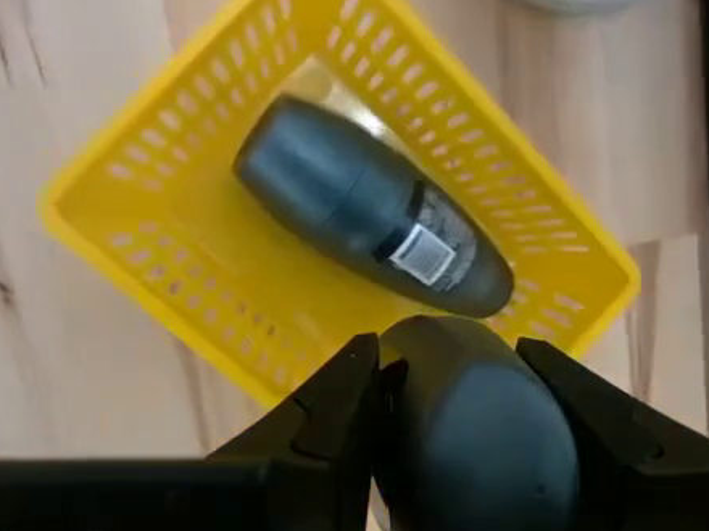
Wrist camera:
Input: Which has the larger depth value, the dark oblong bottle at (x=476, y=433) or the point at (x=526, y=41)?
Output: The point at (x=526, y=41)
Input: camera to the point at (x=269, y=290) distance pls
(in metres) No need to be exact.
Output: About 0.21 metres
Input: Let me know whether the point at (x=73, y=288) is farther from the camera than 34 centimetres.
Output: No
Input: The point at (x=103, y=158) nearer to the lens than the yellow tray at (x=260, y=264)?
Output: Yes
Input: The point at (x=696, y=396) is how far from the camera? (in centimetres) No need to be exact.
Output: About 25 centimetres
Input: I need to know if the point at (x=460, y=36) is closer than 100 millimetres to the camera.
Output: No
